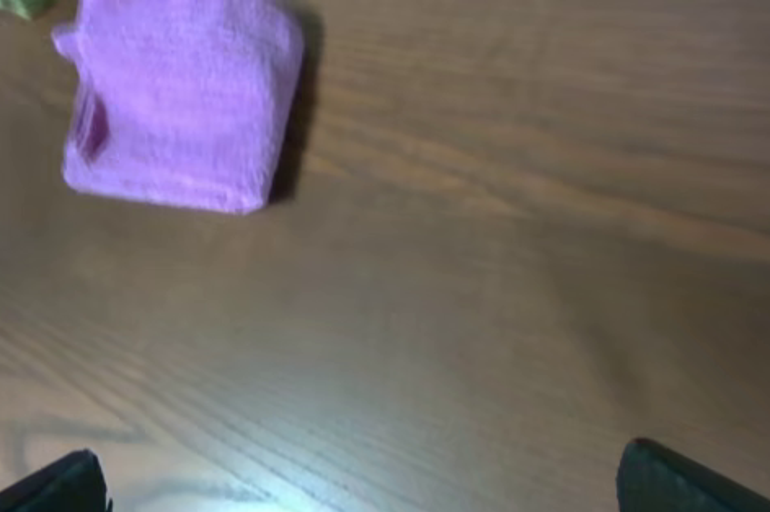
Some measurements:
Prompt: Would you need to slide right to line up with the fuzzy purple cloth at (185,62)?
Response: no

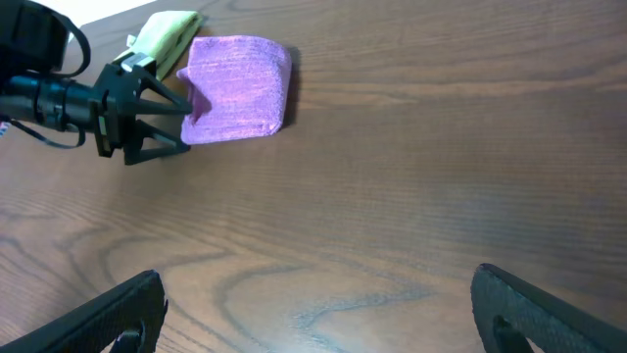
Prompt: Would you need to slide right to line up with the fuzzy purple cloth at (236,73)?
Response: no

